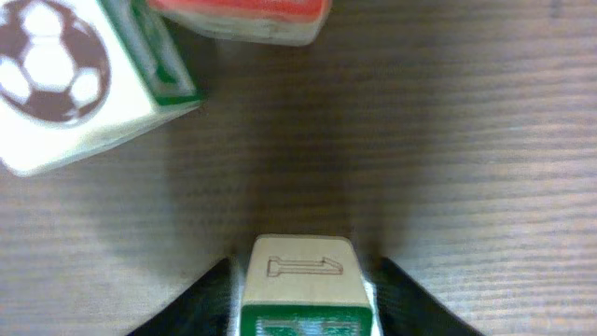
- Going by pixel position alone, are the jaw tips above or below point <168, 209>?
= below
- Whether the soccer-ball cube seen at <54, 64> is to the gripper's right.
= no
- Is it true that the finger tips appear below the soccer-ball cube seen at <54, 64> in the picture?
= yes
